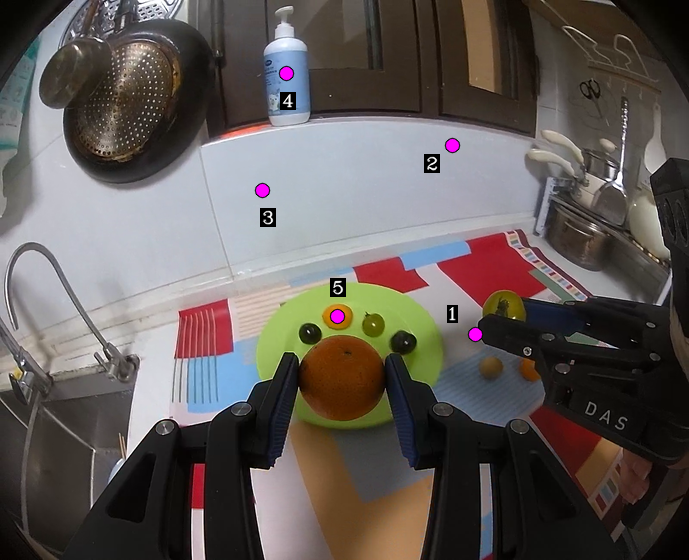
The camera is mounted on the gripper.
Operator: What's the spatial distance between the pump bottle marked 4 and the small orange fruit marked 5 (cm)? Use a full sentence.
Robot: Going straight from the pump bottle marked 4 to the small orange fruit marked 5 covers 32.5 cm.
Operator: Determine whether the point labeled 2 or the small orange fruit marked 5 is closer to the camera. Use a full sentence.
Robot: Looking at the point labeled 2 and the small orange fruit marked 5, the camera sits closer to the small orange fruit marked 5.
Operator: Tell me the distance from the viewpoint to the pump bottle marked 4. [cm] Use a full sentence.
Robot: From where the picture was taken, the pump bottle marked 4 is about 24.5 cm away.
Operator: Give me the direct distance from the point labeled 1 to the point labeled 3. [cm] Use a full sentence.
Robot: The real-world distance between the point labeled 1 and the point labeled 3 is approximately 34.6 cm.
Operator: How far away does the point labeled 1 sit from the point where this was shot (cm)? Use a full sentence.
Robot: The point labeled 1 sits 31.9 cm from the camera.
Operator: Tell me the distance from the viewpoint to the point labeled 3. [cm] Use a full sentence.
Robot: The point labeled 3 is at a depth of 32.8 cm.
